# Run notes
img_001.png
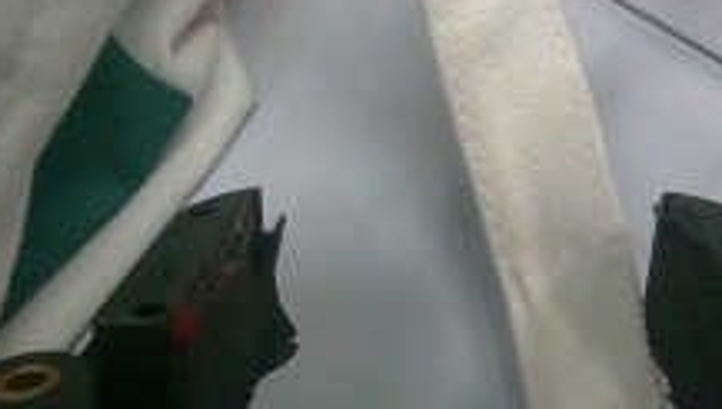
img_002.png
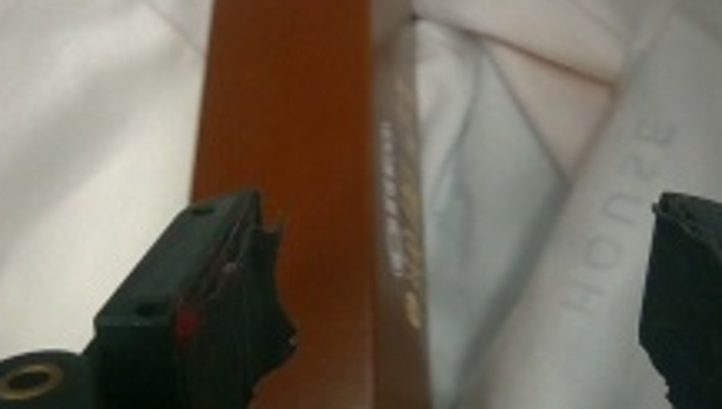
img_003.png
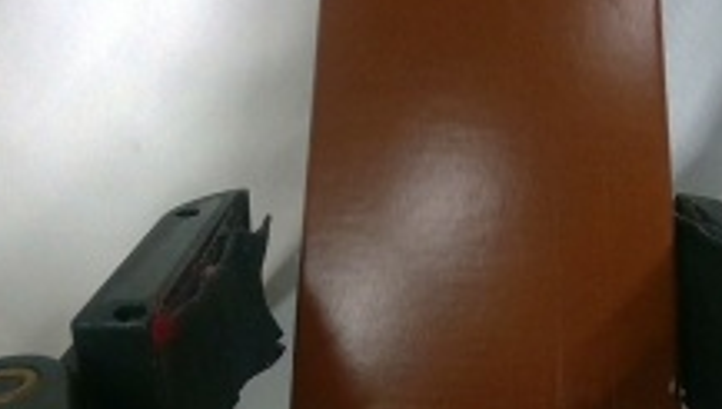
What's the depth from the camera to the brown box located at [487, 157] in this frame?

Approximately 8.5 centimetres.

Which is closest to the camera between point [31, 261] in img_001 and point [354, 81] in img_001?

Point [31, 261] in img_001, it seems.

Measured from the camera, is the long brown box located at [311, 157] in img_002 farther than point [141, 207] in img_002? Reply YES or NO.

NO.

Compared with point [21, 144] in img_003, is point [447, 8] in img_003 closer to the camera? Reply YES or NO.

YES.

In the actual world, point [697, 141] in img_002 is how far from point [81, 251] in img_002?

19.2 centimetres

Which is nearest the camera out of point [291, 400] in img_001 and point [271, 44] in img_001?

Point [291, 400] in img_001 is in front.

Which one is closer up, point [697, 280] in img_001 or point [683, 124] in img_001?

point [697, 280] in img_001

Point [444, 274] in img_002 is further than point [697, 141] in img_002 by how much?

by 5.1 centimetres

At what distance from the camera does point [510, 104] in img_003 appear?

The depth is 8.7 centimetres.

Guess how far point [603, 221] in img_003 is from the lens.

Roughly 8.2 centimetres.

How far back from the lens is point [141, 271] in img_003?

Point [141, 271] in img_003 sits about 8.1 centimetres away.

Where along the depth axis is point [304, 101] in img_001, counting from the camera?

Looks like 15.4 centimetres.

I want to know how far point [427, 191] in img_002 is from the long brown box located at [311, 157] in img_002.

Roughly 6.6 centimetres.

